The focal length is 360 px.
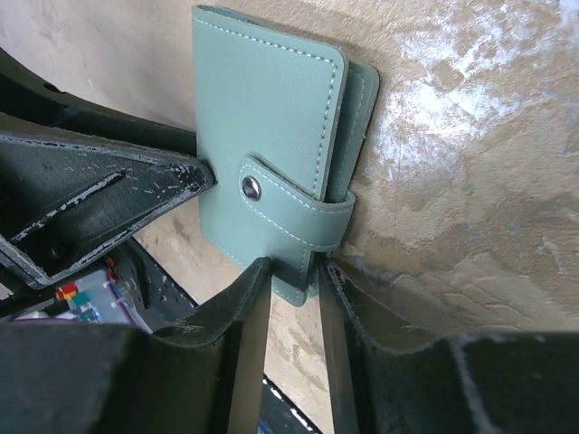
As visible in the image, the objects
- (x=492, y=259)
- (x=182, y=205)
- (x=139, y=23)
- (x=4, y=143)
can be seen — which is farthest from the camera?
(x=182, y=205)

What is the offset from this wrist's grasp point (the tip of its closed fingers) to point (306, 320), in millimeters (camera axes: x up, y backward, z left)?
(-32, -32, -6)

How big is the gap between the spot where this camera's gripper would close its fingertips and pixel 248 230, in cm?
2.5

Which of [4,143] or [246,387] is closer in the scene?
[246,387]

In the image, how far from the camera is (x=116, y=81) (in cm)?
23.4

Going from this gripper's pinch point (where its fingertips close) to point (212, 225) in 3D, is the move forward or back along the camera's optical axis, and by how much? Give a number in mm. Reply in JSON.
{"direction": "forward", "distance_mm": 29}

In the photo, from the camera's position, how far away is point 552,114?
0.08 metres

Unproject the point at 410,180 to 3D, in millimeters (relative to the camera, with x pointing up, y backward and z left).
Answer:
(13, -108, -35)

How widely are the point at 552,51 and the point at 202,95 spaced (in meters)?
0.11

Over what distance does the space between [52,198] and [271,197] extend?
89mm

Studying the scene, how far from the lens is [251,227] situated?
0.497 ft

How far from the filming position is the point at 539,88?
7.7 cm

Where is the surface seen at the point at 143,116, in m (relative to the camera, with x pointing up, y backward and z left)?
(0.067, -0.224, 0.097)

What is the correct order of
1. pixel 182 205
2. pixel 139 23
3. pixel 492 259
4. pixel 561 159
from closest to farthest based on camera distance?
pixel 561 159
pixel 492 259
pixel 139 23
pixel 182 205

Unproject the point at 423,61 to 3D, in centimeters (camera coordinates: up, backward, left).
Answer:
(4.2, -9.2, -3.3)

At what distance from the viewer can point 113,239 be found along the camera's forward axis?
14.9cm

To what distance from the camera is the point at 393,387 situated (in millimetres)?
49

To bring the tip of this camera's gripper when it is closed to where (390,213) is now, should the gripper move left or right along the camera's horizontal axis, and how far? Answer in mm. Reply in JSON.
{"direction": "right", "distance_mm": 33}

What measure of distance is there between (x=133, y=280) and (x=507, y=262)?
35.0cm

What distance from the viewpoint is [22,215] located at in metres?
0.14

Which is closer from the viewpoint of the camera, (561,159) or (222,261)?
(561,159)

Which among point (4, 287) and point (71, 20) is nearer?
point (4, 287)

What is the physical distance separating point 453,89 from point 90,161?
130 mm

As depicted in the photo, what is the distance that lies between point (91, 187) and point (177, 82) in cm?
7.2

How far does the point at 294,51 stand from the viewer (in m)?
0.10

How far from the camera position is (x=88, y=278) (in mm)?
607

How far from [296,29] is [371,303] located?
0.09 meters
